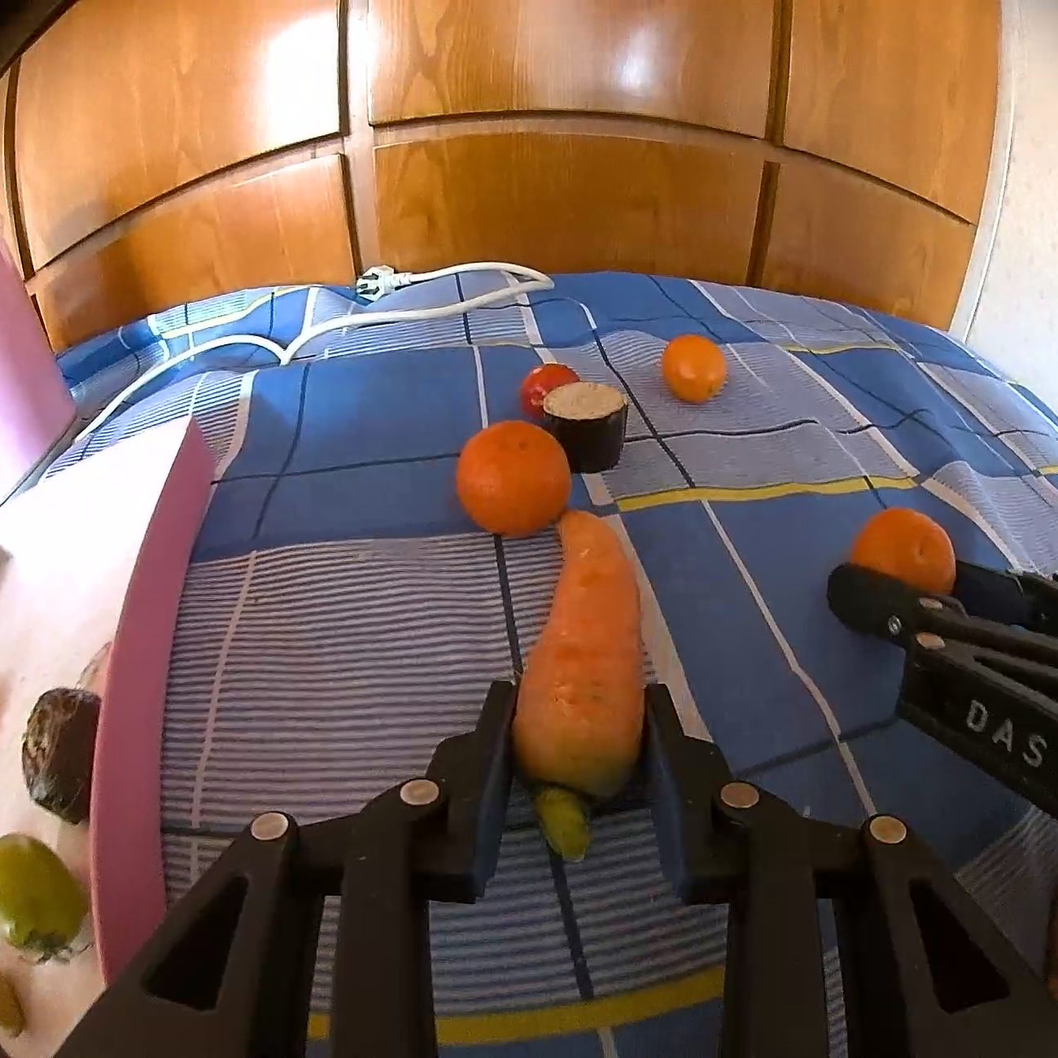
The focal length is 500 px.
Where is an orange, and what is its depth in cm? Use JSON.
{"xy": [514, 475], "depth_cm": 15.7}
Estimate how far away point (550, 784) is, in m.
0.094
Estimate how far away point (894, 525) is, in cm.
14.1
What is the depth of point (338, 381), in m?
0.229
